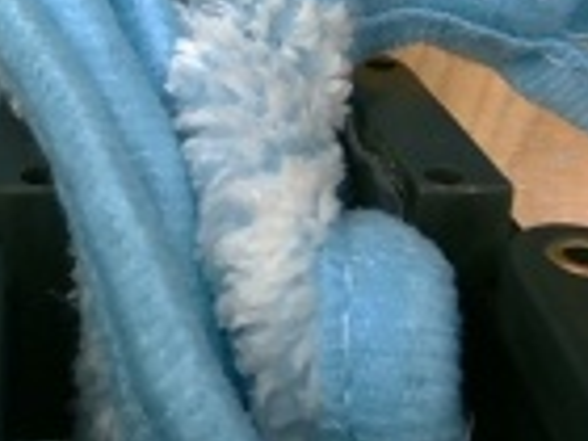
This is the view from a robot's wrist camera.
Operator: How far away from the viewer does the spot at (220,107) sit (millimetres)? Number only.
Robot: 77
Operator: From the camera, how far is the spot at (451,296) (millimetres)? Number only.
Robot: 76
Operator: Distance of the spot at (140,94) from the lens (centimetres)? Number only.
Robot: 7.5
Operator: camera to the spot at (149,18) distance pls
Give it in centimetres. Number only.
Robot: 7.9
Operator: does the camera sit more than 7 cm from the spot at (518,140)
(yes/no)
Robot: yes
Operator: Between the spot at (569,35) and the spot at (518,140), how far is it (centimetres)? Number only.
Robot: 1.4
